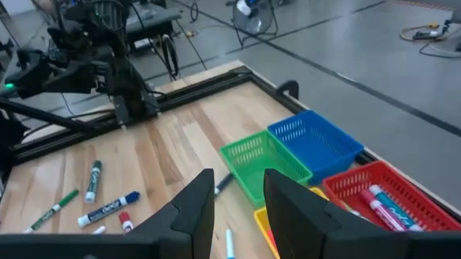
From which side of the photo should a sideways-moving cover start so that the red-capped marker @ (122, 218) stays visible longer than the blue marker @ (409, 223), left or right?
right
From the camera's viewpoint, should the red-capped marker @ (122, 218) be moved right or left to close the sideways gap to the blue marker @ (409, 223)?
right
